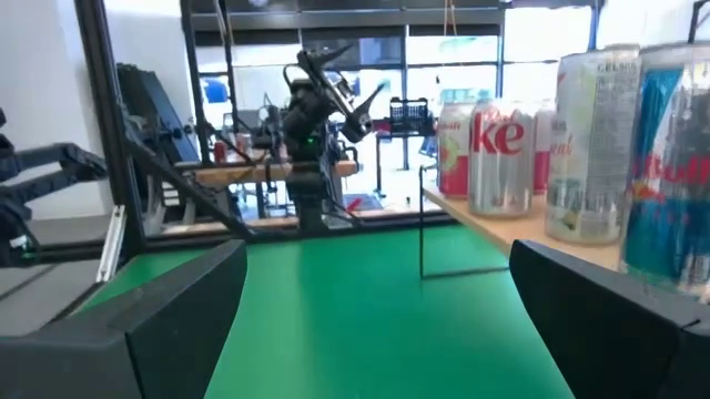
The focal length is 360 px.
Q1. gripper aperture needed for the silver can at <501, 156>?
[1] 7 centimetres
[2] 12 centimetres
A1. 1

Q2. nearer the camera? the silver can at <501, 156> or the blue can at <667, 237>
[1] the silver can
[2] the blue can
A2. 2

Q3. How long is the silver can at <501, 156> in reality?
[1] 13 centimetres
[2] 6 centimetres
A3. 1

